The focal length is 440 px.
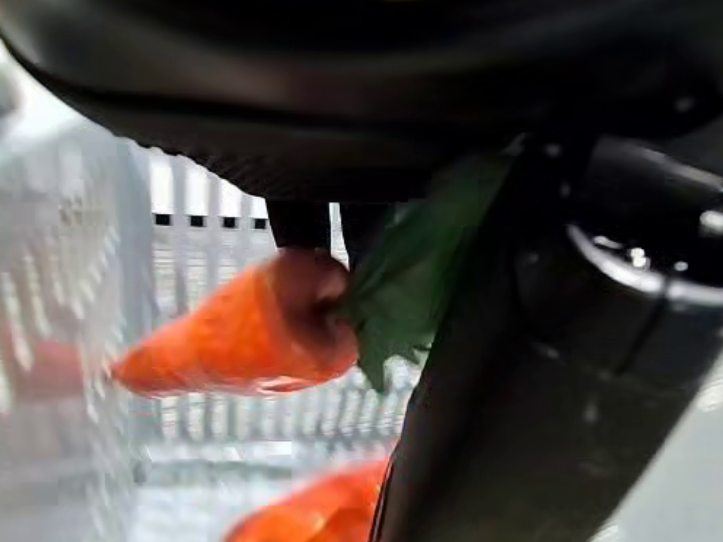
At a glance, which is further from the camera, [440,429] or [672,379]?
[440,429]

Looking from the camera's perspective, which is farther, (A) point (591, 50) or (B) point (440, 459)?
(B) point (440, 459)

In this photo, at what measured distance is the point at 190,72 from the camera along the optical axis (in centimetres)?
6.4

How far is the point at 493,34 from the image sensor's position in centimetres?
5.7

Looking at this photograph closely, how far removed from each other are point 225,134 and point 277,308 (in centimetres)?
3.0

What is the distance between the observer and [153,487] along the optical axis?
0.868ft

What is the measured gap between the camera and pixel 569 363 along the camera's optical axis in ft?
0.201

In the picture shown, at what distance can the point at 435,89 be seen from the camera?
0.208 feet

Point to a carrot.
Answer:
(232, 341)

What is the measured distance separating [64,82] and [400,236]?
0.054 metres

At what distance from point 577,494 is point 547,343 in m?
0.032

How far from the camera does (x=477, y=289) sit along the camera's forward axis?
71mm

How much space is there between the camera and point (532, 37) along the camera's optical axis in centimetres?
5.7

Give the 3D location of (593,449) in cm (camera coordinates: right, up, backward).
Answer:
(3.8, -2.9, -6.6)

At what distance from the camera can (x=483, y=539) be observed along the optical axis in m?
0.083

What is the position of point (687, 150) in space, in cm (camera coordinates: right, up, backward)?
(5.5, 2.0, -7.2)
